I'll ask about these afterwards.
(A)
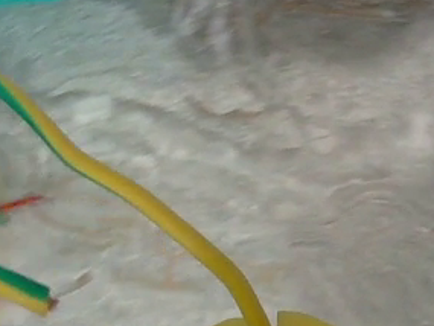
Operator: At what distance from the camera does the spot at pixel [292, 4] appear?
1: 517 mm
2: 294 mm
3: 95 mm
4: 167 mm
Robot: 2
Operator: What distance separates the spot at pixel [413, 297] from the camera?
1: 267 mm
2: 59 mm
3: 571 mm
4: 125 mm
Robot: 1
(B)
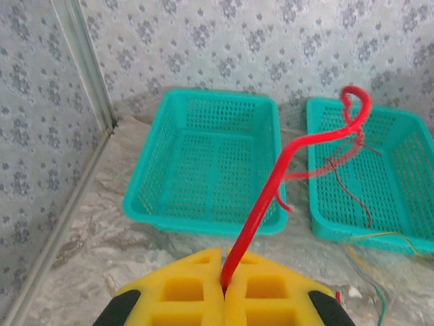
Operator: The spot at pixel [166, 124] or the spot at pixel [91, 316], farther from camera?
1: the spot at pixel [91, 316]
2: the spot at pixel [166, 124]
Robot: 2
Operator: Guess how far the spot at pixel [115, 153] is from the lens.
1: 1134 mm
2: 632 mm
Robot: 2
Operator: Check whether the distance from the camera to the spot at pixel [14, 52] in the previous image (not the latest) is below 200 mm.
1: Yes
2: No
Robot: 2
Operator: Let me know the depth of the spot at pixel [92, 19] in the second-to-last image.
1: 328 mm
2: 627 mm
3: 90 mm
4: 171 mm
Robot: 1
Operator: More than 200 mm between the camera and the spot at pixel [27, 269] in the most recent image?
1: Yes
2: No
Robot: 1
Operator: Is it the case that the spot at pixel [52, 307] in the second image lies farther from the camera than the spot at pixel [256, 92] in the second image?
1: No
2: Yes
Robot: 1
